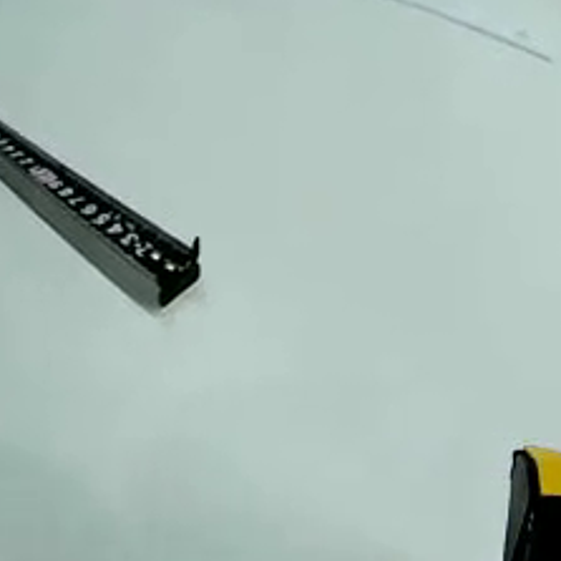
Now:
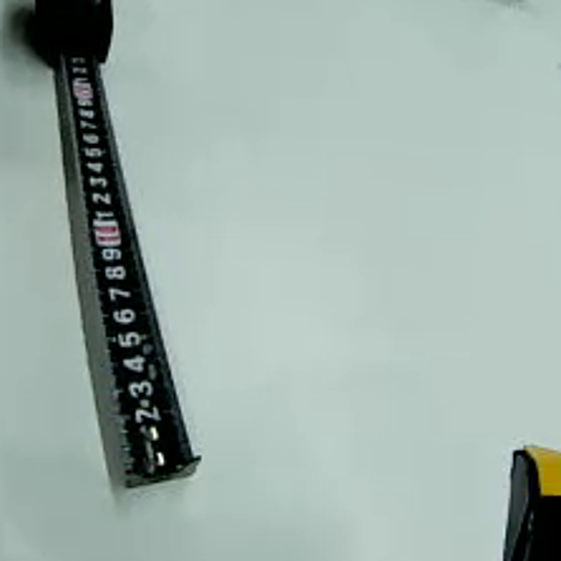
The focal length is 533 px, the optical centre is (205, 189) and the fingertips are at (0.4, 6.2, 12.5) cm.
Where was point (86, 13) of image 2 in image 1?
out of view
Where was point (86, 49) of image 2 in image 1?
out of view
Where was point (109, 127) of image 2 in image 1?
[7, 129]
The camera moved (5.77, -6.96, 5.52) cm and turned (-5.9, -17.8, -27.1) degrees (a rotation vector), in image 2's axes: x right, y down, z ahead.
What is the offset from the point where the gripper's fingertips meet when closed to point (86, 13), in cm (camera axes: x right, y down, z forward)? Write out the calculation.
Same point in image 1: out of view, so can't triangulate
Depth by eye ~ 29.2 cm
Right of the camera ~ -6.9 cm
Down from the camera ~ -10.2 cm
From the fingertips = (right, down, depth) - fingertips = (-6.9, -10.2, 29.2) - (0.4, 6.2, 12.5) = (-7.3, -16.4, 16.7) cm
Between the fingers? no
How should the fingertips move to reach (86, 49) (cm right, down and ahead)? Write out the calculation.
Same point in image 1: out of view, so can't triangulate
Depth by eye ~ 30.3 cm
Right of the camera ~ -7.0 cm
Down from the camera ~ -8.3 cm
From the fingertips = (right, down, depth) - fingertips = (-7.0, -8.3, 30.3) - (0.4, 6.2, 12.5) = (-7.4, -14.5, 17.8) cm
Between the fingers? no
